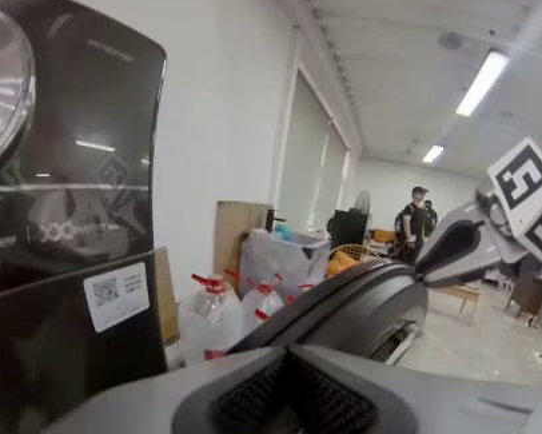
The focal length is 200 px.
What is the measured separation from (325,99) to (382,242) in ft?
11.13

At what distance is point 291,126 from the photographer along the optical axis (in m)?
2.07

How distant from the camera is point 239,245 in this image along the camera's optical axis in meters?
1.35

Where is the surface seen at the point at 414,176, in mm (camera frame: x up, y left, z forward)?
(1099, -3508, 4350)

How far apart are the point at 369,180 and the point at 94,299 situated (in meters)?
5.48

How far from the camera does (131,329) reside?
3.94 inches

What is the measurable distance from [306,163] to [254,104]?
1414 millimetres

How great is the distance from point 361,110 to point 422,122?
3.522 ft

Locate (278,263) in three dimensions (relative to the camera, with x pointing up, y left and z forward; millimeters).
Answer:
(-285, -45, 1198)

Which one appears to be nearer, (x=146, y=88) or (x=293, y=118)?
(x=146, y=88)

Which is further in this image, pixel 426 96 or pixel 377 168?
pixel 377 168

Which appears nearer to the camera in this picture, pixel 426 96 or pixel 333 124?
pixel 426 96

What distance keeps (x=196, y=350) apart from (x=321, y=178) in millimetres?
3057

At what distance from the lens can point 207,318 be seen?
2.108 ft

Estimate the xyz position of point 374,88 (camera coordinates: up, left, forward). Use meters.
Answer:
(1.886, -1.439, 2.510)

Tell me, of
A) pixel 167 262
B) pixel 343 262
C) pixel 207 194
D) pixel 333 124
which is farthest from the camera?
pixel 333 124

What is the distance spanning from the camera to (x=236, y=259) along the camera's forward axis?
134.8 centimetres

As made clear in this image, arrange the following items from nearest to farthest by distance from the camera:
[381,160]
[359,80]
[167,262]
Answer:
[167,262] → [359,80] → [381,160]

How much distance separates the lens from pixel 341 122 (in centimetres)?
333.0

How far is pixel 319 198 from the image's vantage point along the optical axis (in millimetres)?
3361

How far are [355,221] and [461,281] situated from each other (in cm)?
211.8

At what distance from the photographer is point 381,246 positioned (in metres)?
4.07

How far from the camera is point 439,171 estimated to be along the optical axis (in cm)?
408.1
